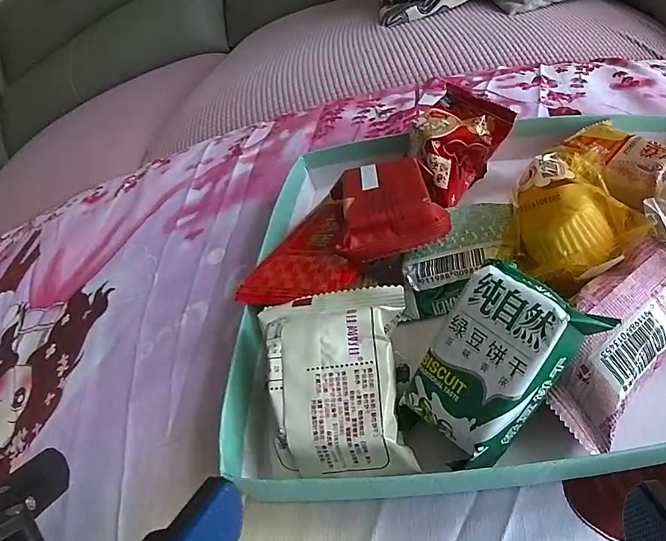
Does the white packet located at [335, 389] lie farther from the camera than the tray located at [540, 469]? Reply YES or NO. YES.
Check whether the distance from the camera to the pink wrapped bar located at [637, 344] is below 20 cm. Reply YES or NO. YES.
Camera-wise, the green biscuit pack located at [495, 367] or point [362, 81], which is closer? The green biscuit pack located at [495, 367].
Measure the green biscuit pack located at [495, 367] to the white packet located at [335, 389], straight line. Around 6.3 cm.
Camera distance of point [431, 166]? Around 25.6 cm.
